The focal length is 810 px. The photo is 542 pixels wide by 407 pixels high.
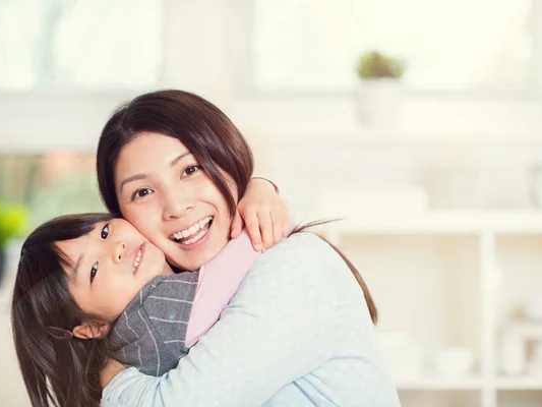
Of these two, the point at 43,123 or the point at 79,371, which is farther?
the point at 43,123

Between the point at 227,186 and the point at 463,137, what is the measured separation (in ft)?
5.59

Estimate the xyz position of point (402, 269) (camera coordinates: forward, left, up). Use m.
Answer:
(3.00, -0.49, -0.24)

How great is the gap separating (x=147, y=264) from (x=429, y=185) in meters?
1.93

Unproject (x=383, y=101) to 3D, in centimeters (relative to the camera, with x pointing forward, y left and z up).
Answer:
(284, -39, 36)

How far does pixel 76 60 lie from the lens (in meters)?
3.14

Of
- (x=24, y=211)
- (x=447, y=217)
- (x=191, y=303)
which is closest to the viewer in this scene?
(x=191, y=303)

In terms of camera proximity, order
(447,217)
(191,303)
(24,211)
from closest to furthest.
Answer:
1. (191,303)
2. (447,217)
3. (24,211)

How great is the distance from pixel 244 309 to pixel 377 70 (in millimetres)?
1911

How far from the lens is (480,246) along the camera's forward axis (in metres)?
2.64

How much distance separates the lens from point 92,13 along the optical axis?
312 cm

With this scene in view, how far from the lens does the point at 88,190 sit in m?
3.16

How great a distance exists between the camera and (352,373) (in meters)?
1.20

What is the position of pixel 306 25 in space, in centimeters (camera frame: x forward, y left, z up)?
(312, -14, 68)

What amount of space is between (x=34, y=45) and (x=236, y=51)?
0.79 meters

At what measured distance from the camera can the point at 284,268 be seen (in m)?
1.14

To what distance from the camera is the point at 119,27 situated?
10.3 feet

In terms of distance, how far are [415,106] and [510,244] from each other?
63cm

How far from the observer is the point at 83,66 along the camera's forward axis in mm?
3135

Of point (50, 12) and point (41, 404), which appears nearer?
point (41, 404)

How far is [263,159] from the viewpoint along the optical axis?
113 inches

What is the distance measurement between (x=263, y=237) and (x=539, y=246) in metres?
2.03

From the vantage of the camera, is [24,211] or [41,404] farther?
[24,211]
